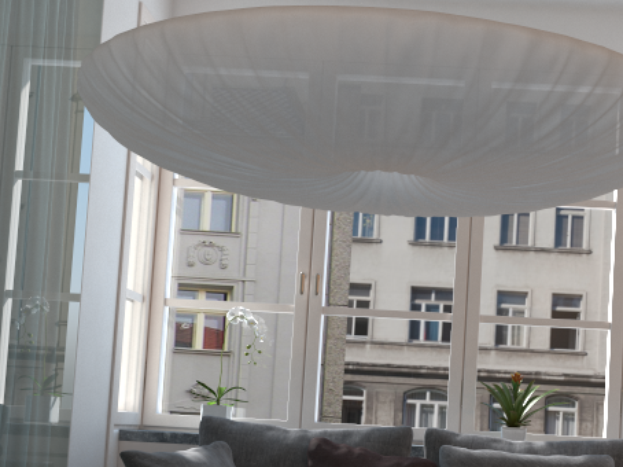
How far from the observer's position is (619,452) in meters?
4.48

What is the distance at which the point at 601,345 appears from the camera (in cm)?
5751

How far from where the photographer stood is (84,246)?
4.48 meters

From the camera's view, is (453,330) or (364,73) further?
(453,330)

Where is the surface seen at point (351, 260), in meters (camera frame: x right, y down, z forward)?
(2.12, 1.40, 63.17)

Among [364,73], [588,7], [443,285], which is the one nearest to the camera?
[364,73]

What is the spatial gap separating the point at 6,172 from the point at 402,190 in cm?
129

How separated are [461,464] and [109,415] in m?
1.42

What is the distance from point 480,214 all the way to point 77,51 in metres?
1.74

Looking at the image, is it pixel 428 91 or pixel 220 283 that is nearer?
pixel 428 91

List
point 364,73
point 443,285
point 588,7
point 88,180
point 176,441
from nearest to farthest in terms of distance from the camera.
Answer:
point 364,73
point 88,180
point 176,441
point 588,7
point 443,285

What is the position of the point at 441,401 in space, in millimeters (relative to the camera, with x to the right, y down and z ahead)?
(6479, 8418, 60163)

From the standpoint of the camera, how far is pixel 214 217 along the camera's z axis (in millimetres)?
64678

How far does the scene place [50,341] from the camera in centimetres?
414

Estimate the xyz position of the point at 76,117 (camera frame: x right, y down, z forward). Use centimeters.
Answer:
(-80, -39, 434)

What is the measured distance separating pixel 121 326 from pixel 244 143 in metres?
2.41

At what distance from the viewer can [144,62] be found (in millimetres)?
2530

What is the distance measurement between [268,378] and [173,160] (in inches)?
2359

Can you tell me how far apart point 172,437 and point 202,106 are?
2660 millimetres

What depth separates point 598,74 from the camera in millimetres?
2392

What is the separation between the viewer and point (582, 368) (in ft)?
189

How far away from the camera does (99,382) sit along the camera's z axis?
15.4 feet

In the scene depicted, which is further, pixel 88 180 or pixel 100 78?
pixel 88 180
